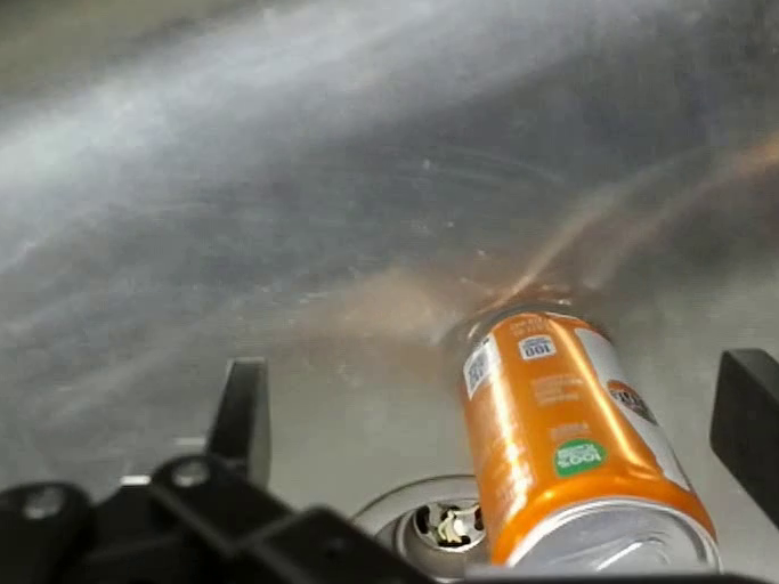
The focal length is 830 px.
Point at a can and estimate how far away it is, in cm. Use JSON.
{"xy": [587, 499], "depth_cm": 20.4}
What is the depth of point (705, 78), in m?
0.26
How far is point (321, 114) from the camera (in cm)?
27.1
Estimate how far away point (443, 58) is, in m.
0.26
